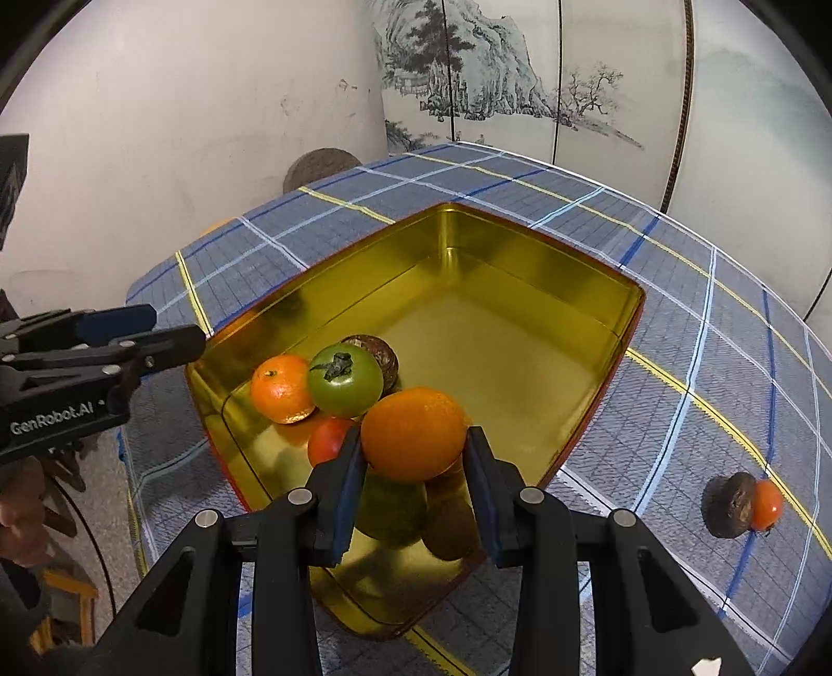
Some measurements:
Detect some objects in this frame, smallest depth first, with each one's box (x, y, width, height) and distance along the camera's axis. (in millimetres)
green round fruit: [355, 466, 72, 82], 117 mm
green tomato: [307, 343, 77, 75], 135 mm
red tomato: [307, 418, 48, 49], 140 mm
dark brown mushroom: [341, 334, 58, 61], 180 mm
gold metal tray: [187, 204, 457, 435], 211 mm

